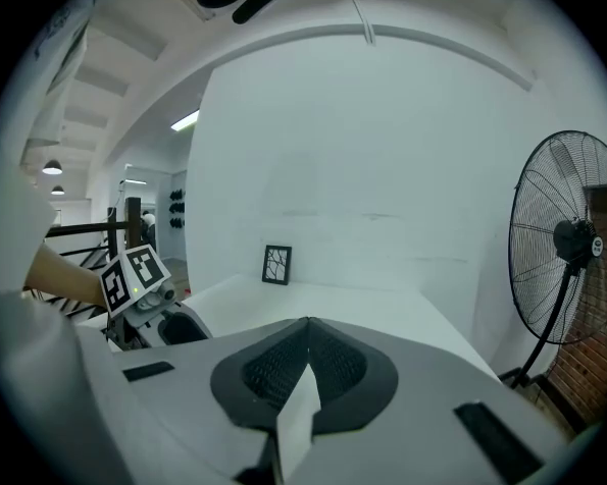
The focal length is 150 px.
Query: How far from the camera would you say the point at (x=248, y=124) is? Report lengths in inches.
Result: approximately 25.1 in
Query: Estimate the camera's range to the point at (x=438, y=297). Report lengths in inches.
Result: approximately 18.9 in
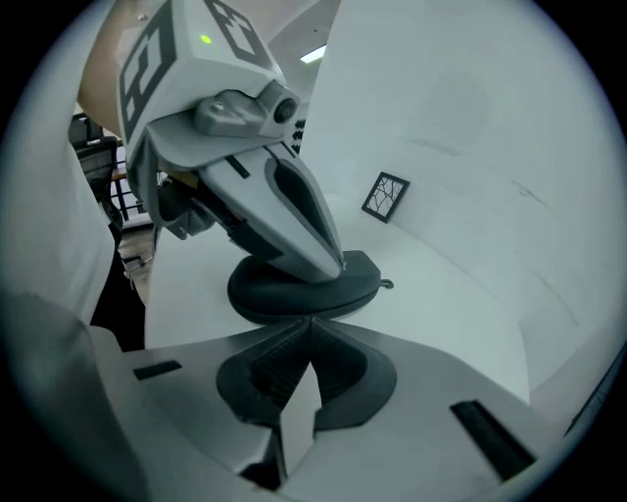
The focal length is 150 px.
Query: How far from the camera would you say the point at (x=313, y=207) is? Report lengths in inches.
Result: approximately 4.9 in
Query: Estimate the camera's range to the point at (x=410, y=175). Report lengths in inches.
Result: approximately 15.8 in
